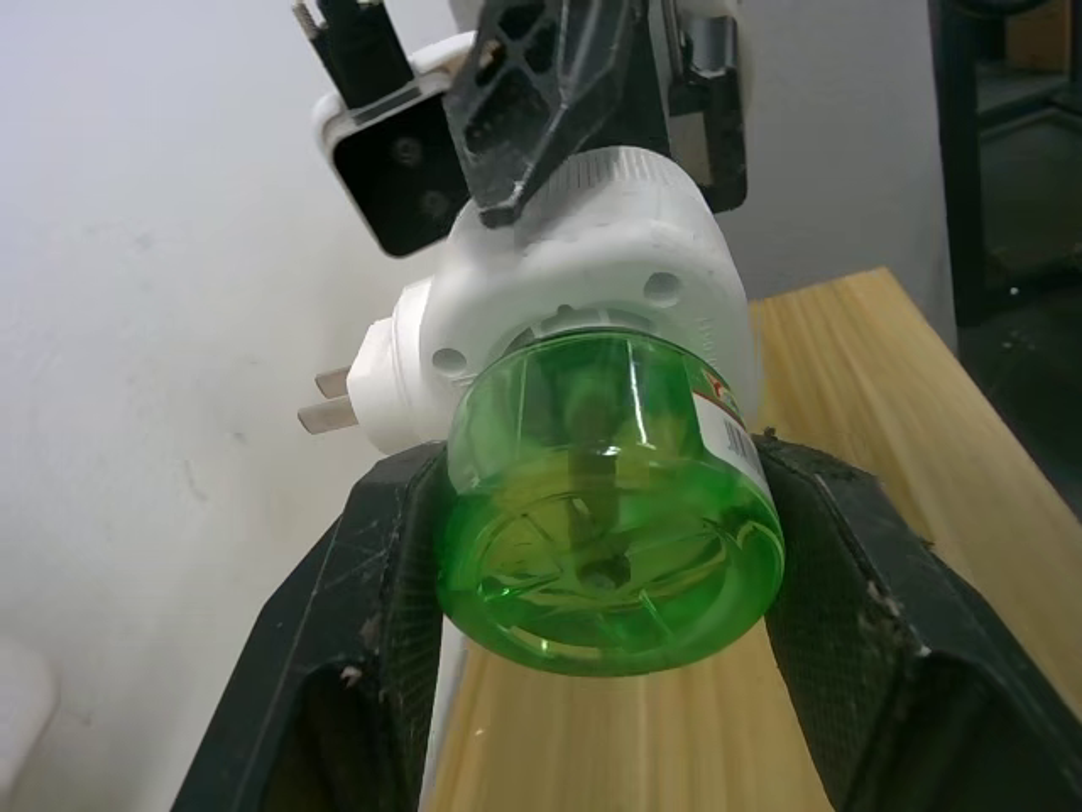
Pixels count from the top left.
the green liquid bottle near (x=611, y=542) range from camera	0.079 m
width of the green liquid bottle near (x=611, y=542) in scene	0.036 m
